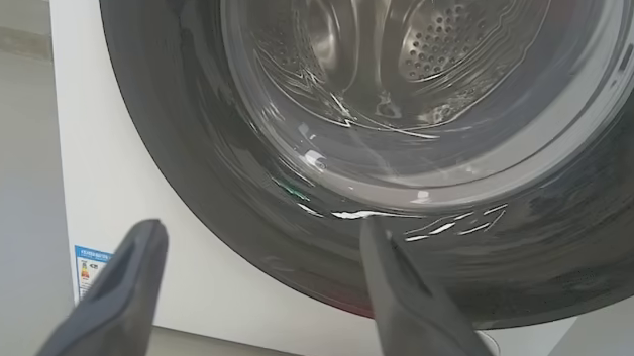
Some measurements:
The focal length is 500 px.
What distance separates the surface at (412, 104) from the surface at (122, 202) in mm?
304

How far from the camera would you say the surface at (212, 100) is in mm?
408

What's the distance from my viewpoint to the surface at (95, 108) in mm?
431

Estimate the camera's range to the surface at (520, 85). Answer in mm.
423

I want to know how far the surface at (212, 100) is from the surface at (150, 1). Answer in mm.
95

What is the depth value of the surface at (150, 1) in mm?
350

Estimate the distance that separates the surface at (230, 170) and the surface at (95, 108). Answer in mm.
140

